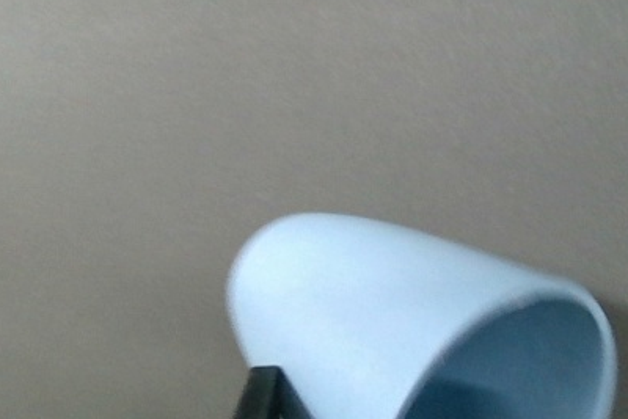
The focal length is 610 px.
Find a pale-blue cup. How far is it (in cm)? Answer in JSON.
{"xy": [393, 325], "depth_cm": 13.4}
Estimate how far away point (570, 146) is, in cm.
19.0
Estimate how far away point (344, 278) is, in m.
0.16
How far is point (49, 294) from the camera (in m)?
0.35
